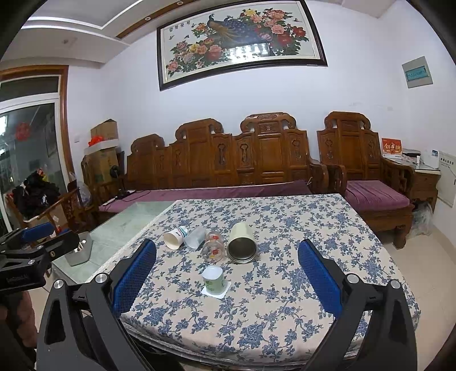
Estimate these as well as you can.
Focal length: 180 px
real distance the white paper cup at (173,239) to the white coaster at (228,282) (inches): 10
